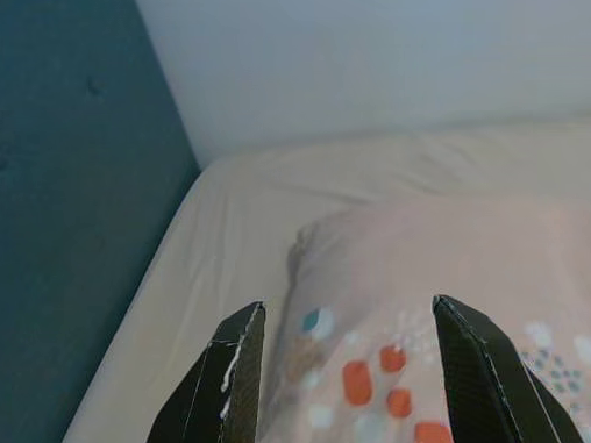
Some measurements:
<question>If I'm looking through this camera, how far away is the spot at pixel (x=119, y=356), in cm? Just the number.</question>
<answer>61.8</answer>
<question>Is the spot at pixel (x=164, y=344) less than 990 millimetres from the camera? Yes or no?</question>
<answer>Yes</answer>
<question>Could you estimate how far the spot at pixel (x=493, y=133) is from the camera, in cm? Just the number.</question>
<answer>86.5</answer>
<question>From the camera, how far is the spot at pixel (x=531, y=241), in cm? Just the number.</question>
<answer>45.2</answer>
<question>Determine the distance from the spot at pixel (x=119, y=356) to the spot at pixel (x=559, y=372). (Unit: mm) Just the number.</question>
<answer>515</answer>
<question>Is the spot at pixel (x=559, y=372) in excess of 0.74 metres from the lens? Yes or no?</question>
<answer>No</answer>
